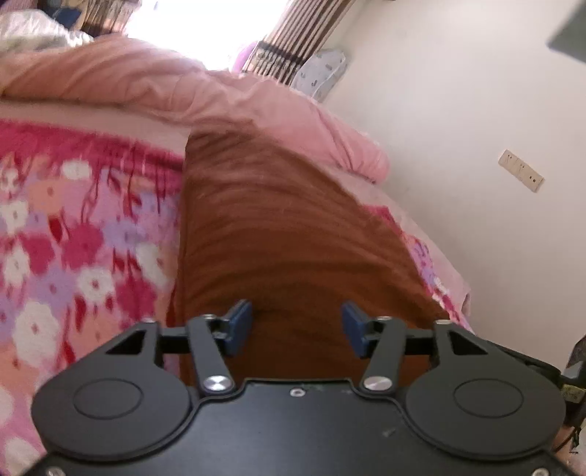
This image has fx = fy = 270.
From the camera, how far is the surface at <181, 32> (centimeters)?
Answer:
Roughly 185.1 centimeters.
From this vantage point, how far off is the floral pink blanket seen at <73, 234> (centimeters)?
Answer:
Roughly 19.7 centimeters.
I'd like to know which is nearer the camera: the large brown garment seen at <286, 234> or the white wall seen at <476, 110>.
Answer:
The large brown garment.
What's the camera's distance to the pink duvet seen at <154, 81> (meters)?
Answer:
Roughly 0.509 meters.
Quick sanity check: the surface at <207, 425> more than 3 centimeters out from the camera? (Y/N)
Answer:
Y.
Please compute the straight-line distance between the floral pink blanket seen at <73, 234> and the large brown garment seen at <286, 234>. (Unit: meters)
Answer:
Roughly 0.208 meters.
